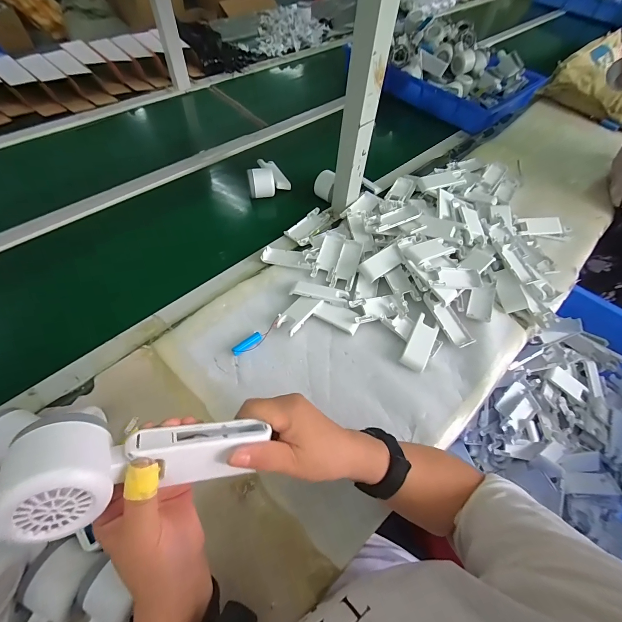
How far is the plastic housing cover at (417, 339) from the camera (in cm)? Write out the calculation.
Endpoints: (424, 313), (401, 364)
Real size: about 9.1 cm
Size in pixels = sqrt((424 - 401)^2 + (364 - 313)^2) = 56 px
Focal length: about 310 px
Depth = focal length * real size / size in pixels = 310 * 9.1 / 56 = 50.4 cm
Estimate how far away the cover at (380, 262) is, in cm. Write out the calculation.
Endpoints: (360, 273), (399, 249)
Real size: about 8.3 cm
Size in pixels = sqrt((399 - 360)^2 + (273 - 249)^2) = 46 px
Depth = focal length * real size / size in pixels = 310 * 8.3 / 46 = 55.9 cm
